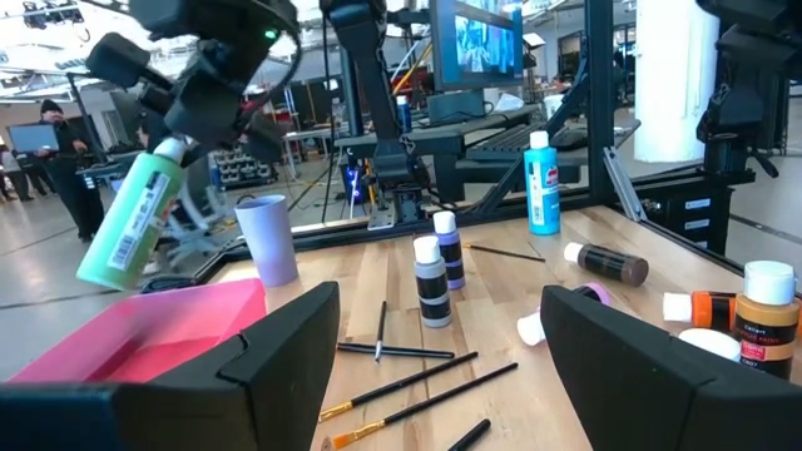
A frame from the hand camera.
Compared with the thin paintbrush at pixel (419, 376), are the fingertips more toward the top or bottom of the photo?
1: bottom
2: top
2
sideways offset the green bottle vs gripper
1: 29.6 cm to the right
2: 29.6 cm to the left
2
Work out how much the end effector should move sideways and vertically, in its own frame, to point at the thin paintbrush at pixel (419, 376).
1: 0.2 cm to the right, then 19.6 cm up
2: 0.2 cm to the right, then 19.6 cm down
2
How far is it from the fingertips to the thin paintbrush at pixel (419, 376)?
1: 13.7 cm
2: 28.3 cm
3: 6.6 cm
2
